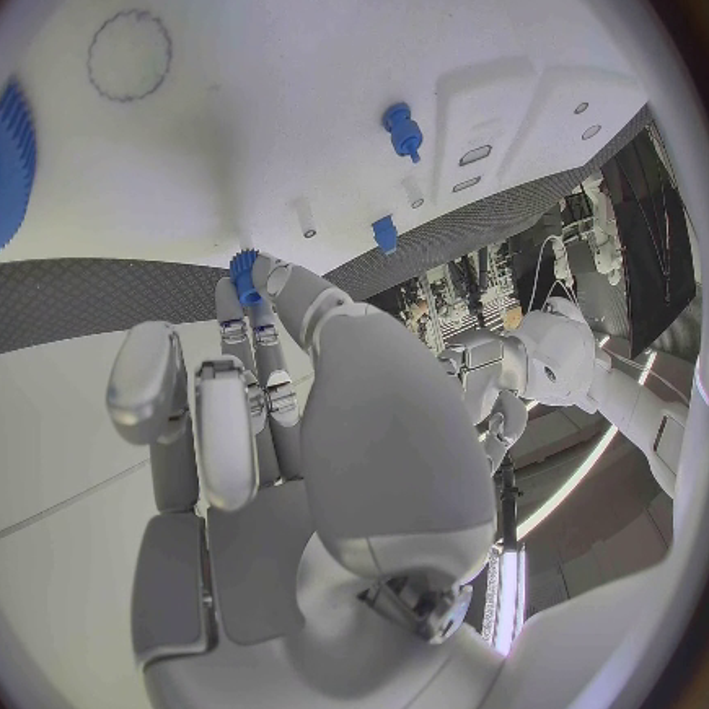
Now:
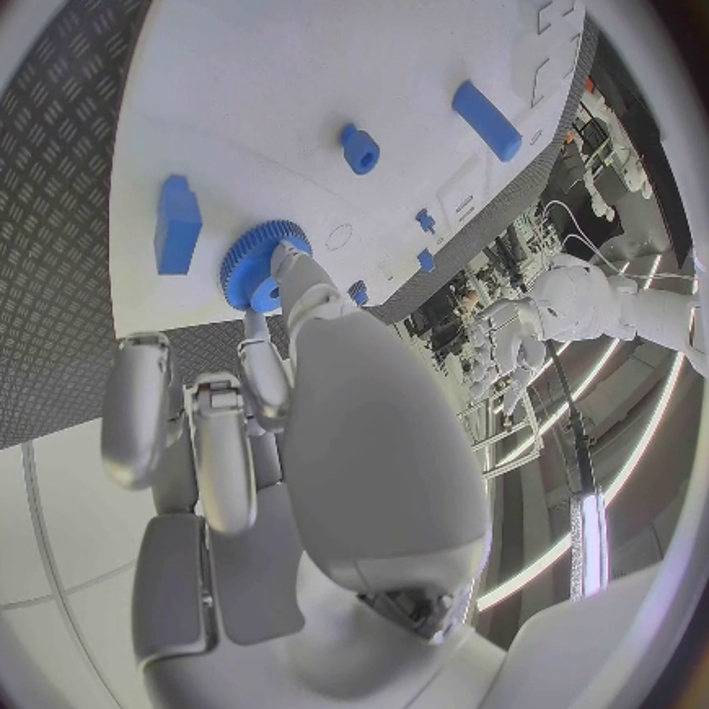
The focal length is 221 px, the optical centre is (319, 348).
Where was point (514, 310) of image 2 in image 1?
[499, 351]
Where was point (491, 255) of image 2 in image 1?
[455, 270]
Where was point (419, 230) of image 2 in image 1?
[388, 164]
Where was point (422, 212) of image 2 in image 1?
[405, 111]
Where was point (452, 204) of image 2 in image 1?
[458, 146]
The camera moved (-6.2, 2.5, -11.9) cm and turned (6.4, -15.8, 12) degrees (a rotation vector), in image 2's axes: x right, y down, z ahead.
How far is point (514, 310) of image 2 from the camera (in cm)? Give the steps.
Match in image 1: (499, 351)
Lens distortion: too large to triangulate
Depth: about 24.5 cm
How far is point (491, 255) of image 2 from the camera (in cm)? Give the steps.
Match in image 1: (455, 270)
Lens distortion: too large to triangulate
Depth: about 65.5 cm
